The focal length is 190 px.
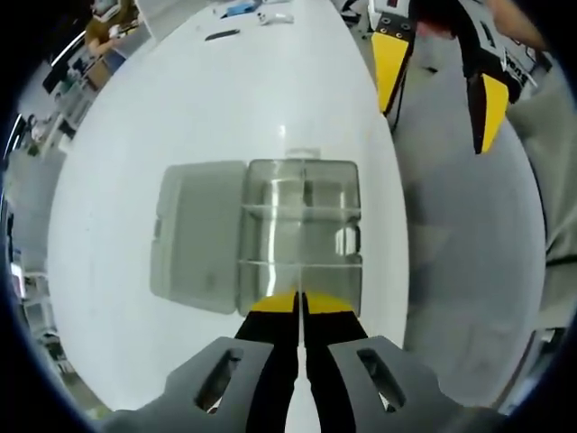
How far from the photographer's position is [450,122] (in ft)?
0.569

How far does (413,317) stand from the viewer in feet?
0.668

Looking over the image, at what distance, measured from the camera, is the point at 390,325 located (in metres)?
0.190

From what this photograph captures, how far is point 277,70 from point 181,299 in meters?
0.410

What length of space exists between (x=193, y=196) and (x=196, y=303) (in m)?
0.132

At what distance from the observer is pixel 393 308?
19.6cm

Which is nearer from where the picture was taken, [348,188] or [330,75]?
[348,188]

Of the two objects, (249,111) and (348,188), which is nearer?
(348,188)

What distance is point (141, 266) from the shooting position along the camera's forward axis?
21.3cm

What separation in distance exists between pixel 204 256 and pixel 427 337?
30.7cm

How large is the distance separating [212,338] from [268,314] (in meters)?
0.189

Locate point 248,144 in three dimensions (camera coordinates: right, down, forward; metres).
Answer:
(-0.069, -0.094, 0.259)

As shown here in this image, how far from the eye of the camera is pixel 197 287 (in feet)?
0.591

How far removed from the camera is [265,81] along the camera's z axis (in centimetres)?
29.7

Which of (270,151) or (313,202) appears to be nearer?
(313,202)

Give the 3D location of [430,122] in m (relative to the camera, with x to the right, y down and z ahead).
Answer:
(0.194, -0.127, 0.206)

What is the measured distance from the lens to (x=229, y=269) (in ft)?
0.610

